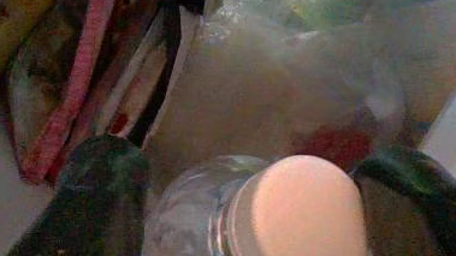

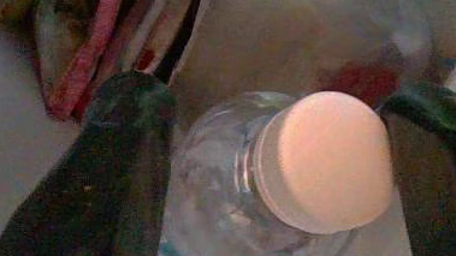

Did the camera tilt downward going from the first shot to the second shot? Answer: yes
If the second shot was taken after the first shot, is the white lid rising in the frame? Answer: yes
